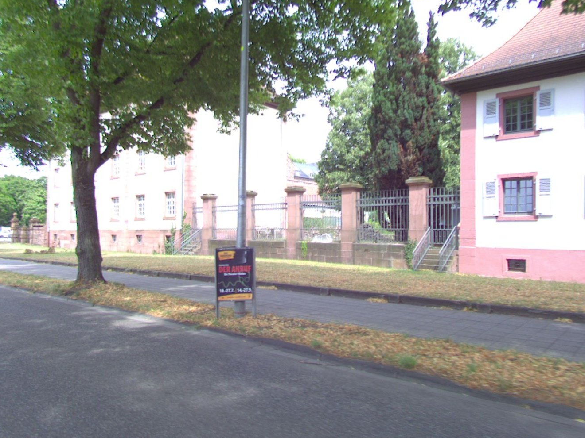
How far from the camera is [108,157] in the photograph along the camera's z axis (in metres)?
11.2

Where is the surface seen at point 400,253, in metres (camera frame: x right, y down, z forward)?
(4.57, 1.43, 18.79)

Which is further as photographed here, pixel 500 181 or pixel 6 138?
pixel 6 138

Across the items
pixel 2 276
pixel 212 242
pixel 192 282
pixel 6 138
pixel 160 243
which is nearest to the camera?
pixel 192 282

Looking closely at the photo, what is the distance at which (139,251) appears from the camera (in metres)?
32.1

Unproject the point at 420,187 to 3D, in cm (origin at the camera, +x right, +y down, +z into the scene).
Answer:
(524, -126, 1828)

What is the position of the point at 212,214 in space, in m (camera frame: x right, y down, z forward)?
(-4.94, -0.29, 27.35)

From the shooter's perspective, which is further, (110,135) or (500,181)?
(500,181)

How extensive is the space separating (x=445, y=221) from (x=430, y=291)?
899 centimetres

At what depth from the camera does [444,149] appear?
20980 mm

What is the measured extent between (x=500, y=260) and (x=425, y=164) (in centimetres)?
498

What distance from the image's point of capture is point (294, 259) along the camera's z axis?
2262cm

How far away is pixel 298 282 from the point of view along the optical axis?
1194 centimetres

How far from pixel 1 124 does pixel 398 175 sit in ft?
55.2

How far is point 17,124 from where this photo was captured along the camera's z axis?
58.9 ft

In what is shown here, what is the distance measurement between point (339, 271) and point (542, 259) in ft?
23.0

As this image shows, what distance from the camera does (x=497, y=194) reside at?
16.5m

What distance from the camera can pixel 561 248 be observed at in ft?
49.8

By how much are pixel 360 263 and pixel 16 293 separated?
1344cm

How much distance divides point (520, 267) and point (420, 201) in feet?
14.5

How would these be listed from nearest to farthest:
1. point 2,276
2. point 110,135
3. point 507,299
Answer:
point 507,299 → point 110,135 → point 2,276

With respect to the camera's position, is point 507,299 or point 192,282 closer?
point 507,299

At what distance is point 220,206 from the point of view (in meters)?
30.5
